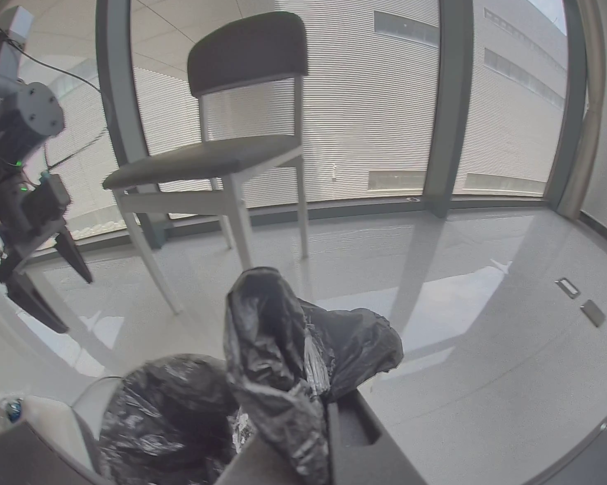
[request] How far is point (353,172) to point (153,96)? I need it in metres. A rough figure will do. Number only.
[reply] 1.01
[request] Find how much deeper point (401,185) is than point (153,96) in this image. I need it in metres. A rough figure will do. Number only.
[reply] 0.39
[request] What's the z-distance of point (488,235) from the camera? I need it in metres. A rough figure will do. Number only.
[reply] 0.88
